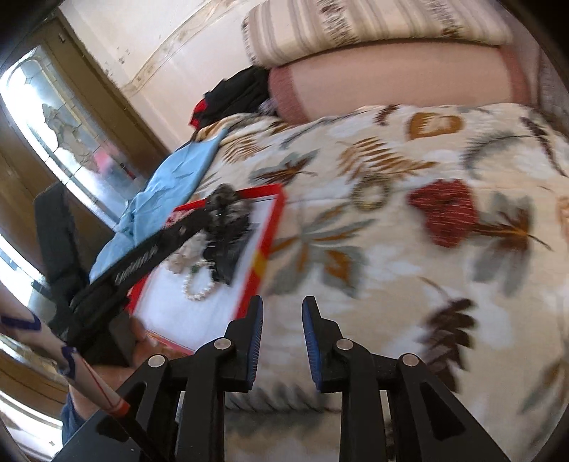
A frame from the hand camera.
depth order pixel (x=435, y=258) vs pixel (x=218, y=74) - farther: pixel (x=218, y=74)
depth order pixel (x=351, y=291) vs pixel (x=438, y=322) - farther: pixel (x=351, y=291)
depth order pixel (x=149, y=162) vs pixel (x=230, y=351) - farther: pixel (x=149, y=162)
viewer distance to pixel (x=459, y=186): 17.4 centimetres
straight-line distance pixel (x=218, y=74) to pixel (x=438, y=322): 110.6 centimetres
